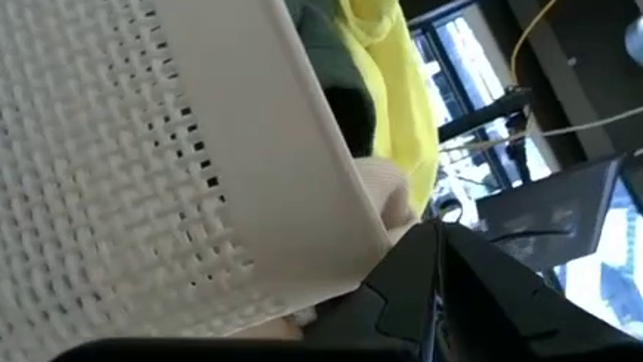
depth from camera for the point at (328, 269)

approximately 0.12 meters

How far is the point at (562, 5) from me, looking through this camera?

approximately 3.03 meters

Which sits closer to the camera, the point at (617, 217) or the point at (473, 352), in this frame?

the point at (473, 352)

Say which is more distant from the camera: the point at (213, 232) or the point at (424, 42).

the point at (424, 42)

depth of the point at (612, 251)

approximately 2.94 meters

